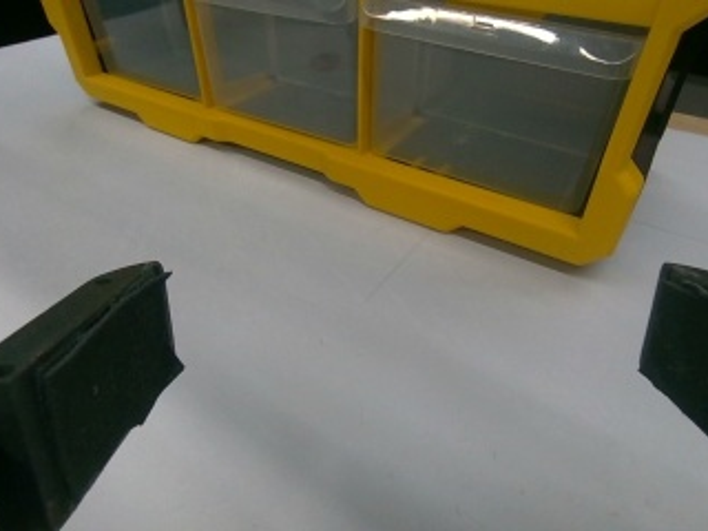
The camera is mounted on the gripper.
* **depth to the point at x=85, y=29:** 34.7cm
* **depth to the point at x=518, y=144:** 21.7cm
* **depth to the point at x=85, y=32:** 34.8cm
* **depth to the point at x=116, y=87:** 35.0cm
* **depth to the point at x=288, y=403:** 17.4cm
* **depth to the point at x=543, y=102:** 19.9cm
